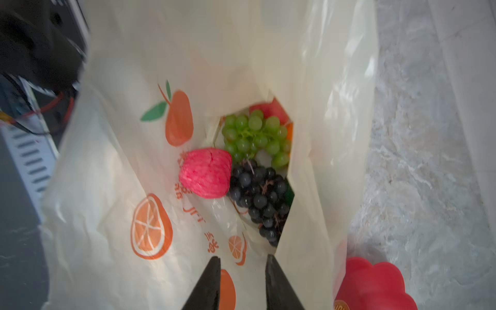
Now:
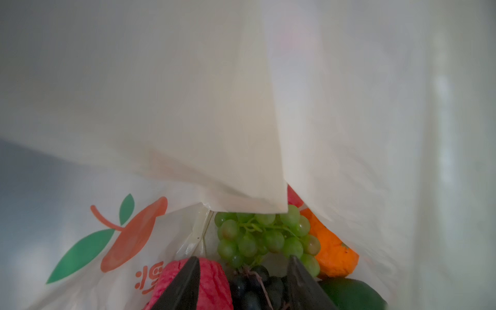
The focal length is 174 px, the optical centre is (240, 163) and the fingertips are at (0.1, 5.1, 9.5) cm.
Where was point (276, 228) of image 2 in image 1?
[263, 135]
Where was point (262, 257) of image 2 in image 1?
[253, 153]
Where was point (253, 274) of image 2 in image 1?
[246, 162]
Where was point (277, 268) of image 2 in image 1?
[262, 161]
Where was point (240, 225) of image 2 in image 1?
[238, 133]
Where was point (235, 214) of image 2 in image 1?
[235, 124]
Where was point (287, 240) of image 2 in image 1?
[270, 142]
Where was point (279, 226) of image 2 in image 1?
[265, 133]
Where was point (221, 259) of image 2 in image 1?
[228, 152]
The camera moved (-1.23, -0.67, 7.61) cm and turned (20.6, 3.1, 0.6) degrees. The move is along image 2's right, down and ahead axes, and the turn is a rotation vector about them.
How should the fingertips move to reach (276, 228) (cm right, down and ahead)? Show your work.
Same point in image 1: (263, 135)
Lens distortion: small, but non-square pixels can throw off triangulation
Depth by eye ~ 15.7 cm
Right of the camera ~ 3.2 cm
Down from the camera ~ 5.5 cm
From the fingertips = (right, down, depth) - fingertips = (3.2, 5.5, 15.7) - (0.1, 5.1, 9.5) = (3.1, 0.4, 6.2) cm
Would closing now pinch that exact spot? no
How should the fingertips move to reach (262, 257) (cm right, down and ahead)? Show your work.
Same point in image 1: (253, 153)
Lens distortion: small, but non-square pixels can throw off triangulation
Depth by eye ~ 16.0 cm
Right of the camera ~ 2.0 cm
Down from the camera ~ 8.1 cm
From the fingertips = (right, down, depth) - fingertips = (2.0, 8.1, 16.0) - (0.1, 5.1, 9.5) = (1.9, 3.0, 6.5) cm
Would closing now pinch that exact spot? no
